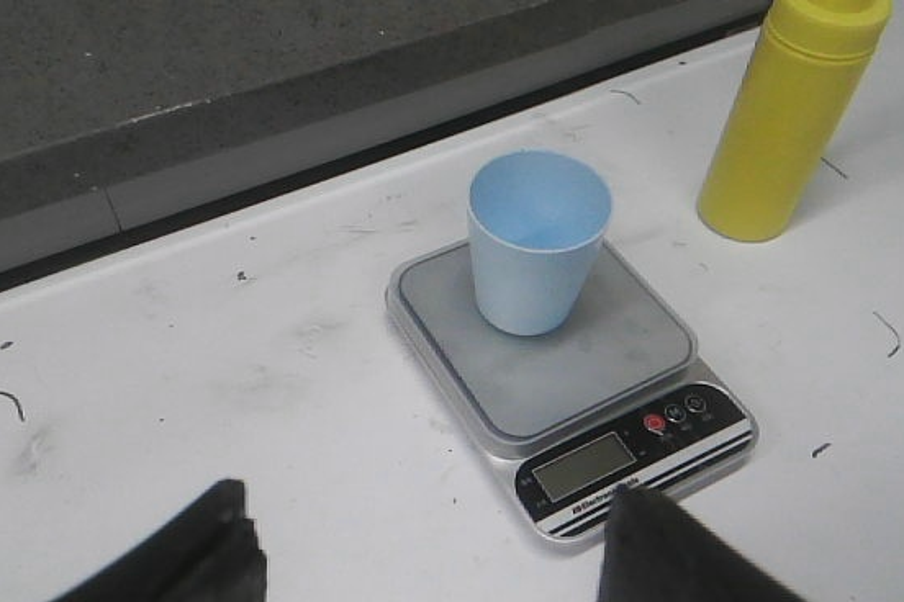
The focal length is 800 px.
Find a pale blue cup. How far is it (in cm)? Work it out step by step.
Position in the image: (541, 205)
Opposite edges: (540, 151), (540, 332)
Size in pixels = 332 − 151 = 181 px
Physical size ≈ 9.9 cm
Distance from the camera = focal length × physical size ÷ size in pixels = 800 × 9.9 ÷ 181 = 43.8 cm
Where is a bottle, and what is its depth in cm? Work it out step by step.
Position in the image: (813, 49)
Opposite edges: (740, 88), (834, 130)
Size in pixels = √((834 − 740)² + (130 − 88)²) = 103 px
Physical size ≈ 6.1 cm
Distance from the camera = focal length × physical size ÷ size in pixels = 800 × 6.1 ÷ 103 = 47.4 cm
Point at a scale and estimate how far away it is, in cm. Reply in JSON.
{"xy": [580, 409], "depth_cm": 43.4}
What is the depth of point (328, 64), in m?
0.52
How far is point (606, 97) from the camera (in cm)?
66.5
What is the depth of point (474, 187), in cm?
41.4
